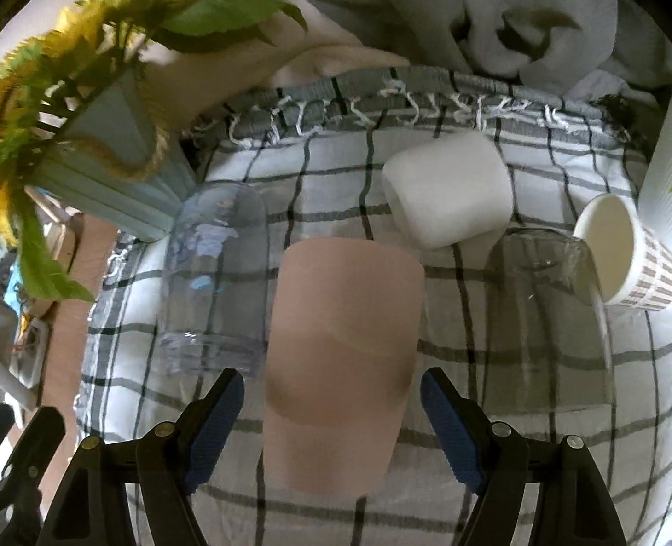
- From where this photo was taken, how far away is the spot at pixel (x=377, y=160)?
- roughly 234 millimeters
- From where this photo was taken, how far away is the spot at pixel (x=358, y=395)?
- roughly 102 millimeters
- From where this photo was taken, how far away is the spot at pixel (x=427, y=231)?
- roughly 158 millimeters
